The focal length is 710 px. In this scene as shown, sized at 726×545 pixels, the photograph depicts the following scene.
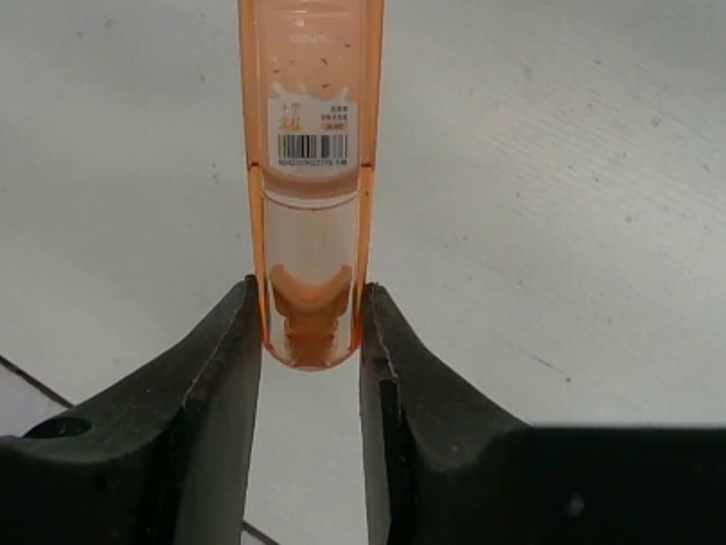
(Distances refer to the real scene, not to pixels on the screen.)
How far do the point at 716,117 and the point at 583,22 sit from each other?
0.077m

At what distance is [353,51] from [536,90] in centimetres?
24.4

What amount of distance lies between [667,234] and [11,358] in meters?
0.367

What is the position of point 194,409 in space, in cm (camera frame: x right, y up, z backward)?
(-2.0, -1.6, -8.3)

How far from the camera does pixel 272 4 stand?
0.395 feet

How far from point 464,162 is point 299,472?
0.605 feet

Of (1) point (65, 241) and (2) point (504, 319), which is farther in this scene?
(1) point (65, 241)

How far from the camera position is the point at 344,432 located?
0.375m

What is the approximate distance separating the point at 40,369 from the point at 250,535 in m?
0.154

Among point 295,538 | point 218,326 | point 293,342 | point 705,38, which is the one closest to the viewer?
point 218,326

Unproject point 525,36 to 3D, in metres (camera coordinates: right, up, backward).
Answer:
(0.081, 0.117, -0.345)

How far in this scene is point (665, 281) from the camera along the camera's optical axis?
341 mm

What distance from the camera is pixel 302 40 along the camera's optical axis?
12.1 centimetres

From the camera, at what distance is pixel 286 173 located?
130 mm

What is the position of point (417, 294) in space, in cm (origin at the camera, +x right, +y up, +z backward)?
(2.8, -1.1, -36.4)

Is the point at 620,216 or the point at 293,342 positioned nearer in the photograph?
the point at 293,342

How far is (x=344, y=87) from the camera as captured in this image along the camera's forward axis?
126mm

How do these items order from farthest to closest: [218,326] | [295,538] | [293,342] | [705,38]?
[295,538]
[705,38]
[293,342]
[218,326]

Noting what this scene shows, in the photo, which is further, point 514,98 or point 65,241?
point 65,241

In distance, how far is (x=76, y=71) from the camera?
394 mm

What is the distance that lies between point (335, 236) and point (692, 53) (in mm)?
272

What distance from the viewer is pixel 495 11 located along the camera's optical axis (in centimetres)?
34.7

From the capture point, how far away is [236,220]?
380 millimetres
